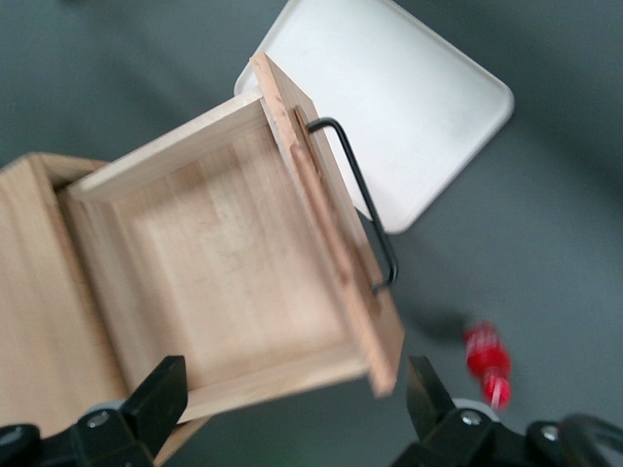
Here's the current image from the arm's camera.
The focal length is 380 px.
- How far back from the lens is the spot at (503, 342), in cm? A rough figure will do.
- 56cm
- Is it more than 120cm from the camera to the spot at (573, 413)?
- no
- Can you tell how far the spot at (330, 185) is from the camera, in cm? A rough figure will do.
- 35cm
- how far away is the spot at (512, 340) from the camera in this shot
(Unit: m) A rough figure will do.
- 0.56m
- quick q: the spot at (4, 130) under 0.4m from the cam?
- no
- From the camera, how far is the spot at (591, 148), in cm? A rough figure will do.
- 51cm
